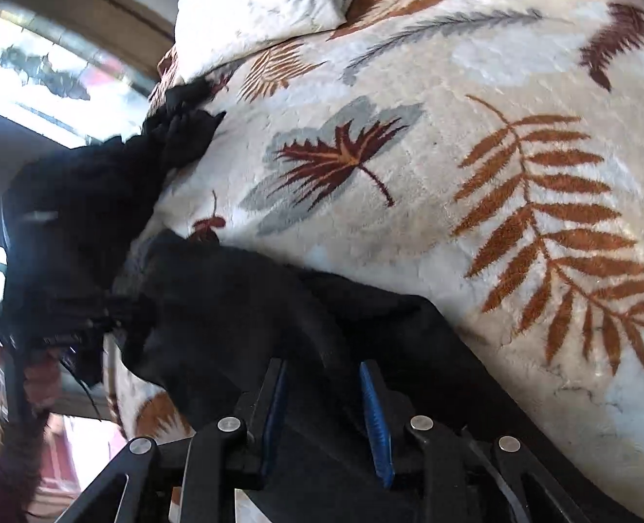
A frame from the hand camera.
Prompt: Which is the closer of the two, the pants @ (x=239, y=306) or pixel (x=358, y=498)?
A) pixel (x=358, y=498)
B) the pants @ (x=239, y=306)
Response: A) pixel (x=358, y=498)

Prompt: Tell me which of pixel (x=121, y=402) and pixel (x=109, y=327) sits nearer to the lens.
A) pixel (x=121, y=402)
B) pixel (x=109, y=327)
Response: B) pixel (x=109, y=327)

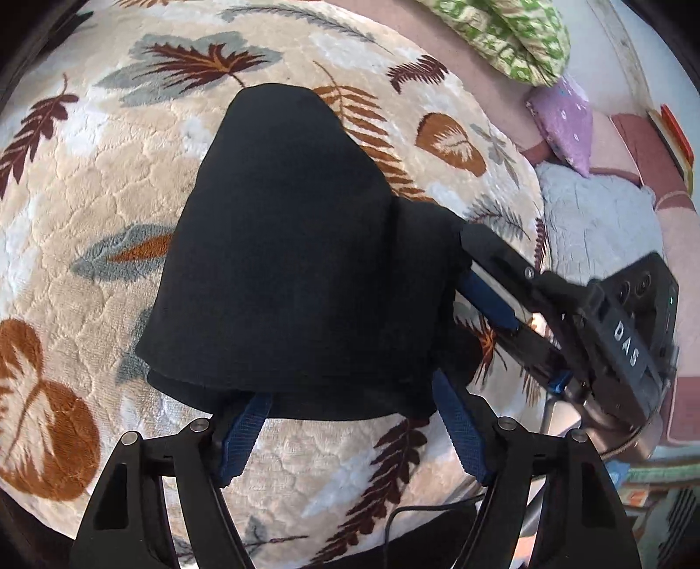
Prompt: Which is the closer of the two, pixel (x=525, y=230) or pixel (x=391, y=151)?
A) pixel (x=525, y=230)
B) pixel (x=391, y=151)
Response: B) pixel (x=391, y=151)

Prompt: Tell me which of pixel (x=276, y=485) and pixel (x=497, y=325) sits nearer to the lens.
A) pixel (x=497, y=325)
B) pixel (x=276, y=485)
Response: B) pixel (x=276, y=485)

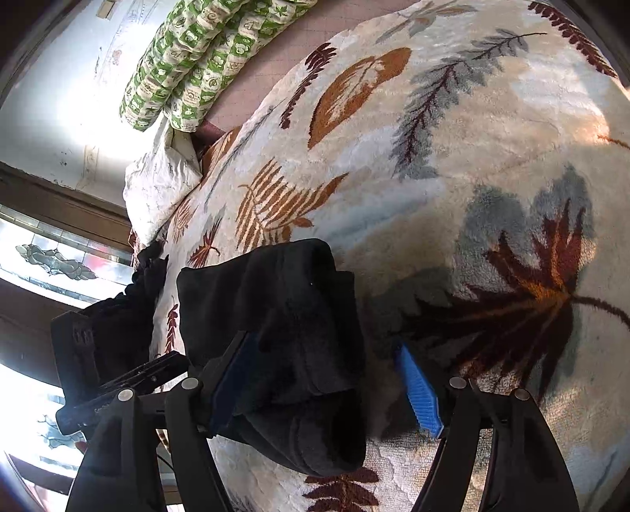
Prompt: Which is the closer of the two, pixel (x=139, y=169) or the pants @ (x=275, y=338)?
A) pixel (x=139, y=169)
B) the pants @ (x=275, y=338)
Response: B) the pants @ (x=275, y=338)

Prompt: Tell me which of pixel (x=403, y=165) and pixel (x=289, y=353) sits nearer to the lens.
A) pixel (x=403, y=165)
B) pixel (x=289, y=353)
Response: B) pixel (x=289, y=353)

